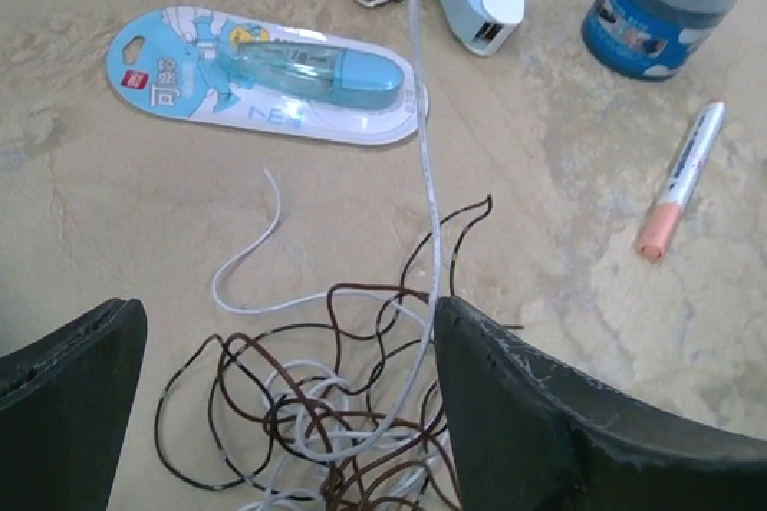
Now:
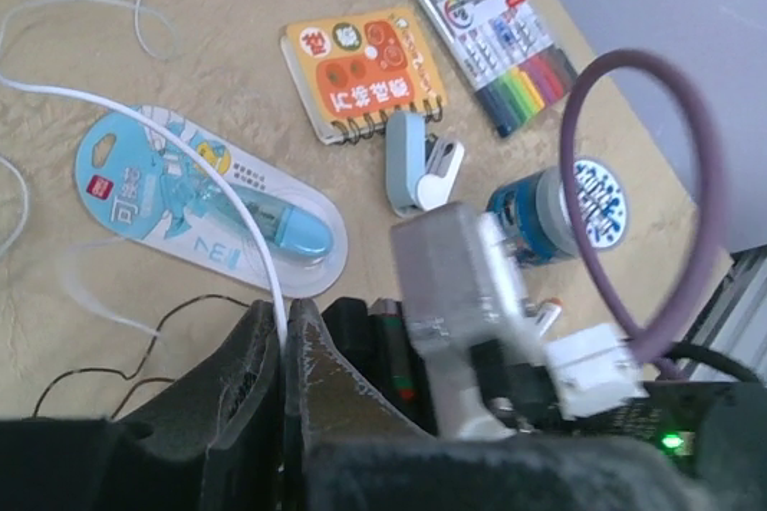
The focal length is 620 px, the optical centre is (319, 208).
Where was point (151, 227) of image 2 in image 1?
[197, 105]
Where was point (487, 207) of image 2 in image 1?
[581, 29]
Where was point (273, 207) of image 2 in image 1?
[323, 52]
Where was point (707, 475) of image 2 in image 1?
out of view
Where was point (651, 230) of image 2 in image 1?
out of view
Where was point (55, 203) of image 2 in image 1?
[91, 103]
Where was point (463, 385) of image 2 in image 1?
out of view
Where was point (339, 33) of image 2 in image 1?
out of view
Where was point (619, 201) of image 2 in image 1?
out of view
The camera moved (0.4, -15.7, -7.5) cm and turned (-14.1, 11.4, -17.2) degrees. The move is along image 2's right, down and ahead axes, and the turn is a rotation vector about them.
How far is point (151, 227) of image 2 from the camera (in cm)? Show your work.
In image 1: (197, 105)
Lens distortion: small
With the camera's turn undone = (197, 105) rotated by (14.1, -11.4, 17.2) degrees = (114, -129)
Parallax in y = -129 − 227 = -356 px
Pixels from centre = -129 − 208 = -337 px
Depth = (focal length × move down − pixels from centre × move ahead) ÷ parallax = (620 × (-15.7) − (-337) × (-7.5)) ÷ (-356) = (-9734 − 2527.5) ÷ (-356) = -12261.5 ÷ (-356) = 34.4 cm
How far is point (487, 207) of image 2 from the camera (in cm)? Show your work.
In image 1: (581, 29)
Lens distortion: small
With the camera's turn undone = (581, 29) rotated by (14.1, -11.4, 17.2) degrees = (526, -57)
Parallax in y = -57 − 207 = -264 px
Pixels from centre = -57 − 208 = -265 px
Depth = (focal length × move down − pixels from centre × move ahead) ÷ parallax = (620 × (-15.7) − (-265) × (-7.5)) ÷ (-264) = (-9734 − 1987.5) ÷ (-264) = -11721.5 ÷ (-264) = 44.4 cm
